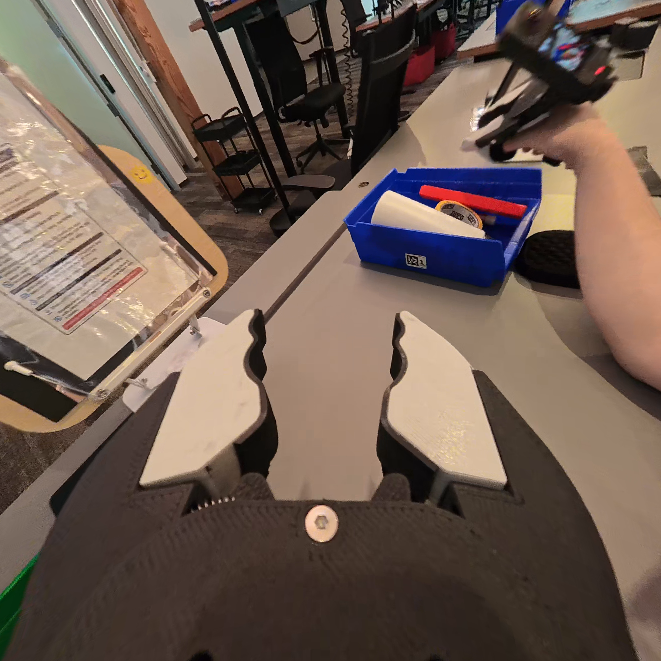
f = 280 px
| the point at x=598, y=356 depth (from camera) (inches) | 14.2 |
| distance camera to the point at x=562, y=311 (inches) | 16.3 |
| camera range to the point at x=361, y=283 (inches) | 22.3 |
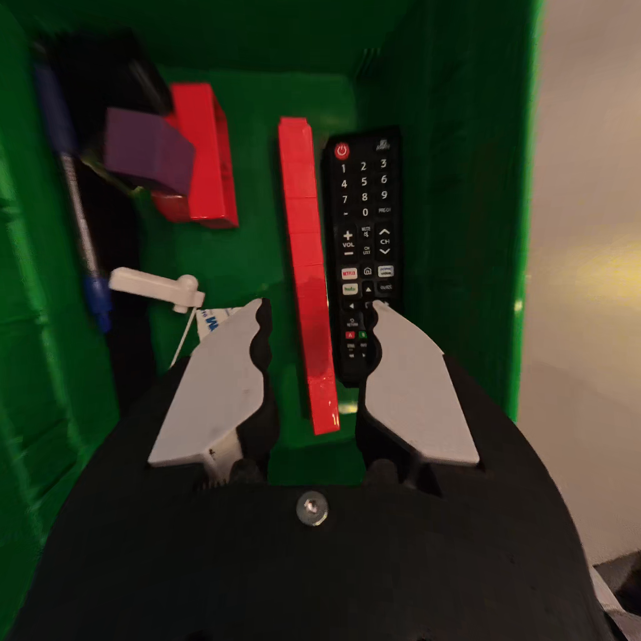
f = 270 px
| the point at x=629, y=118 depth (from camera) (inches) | 8.7 |
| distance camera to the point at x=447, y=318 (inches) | 5.7 |
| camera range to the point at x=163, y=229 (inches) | 6.6 |
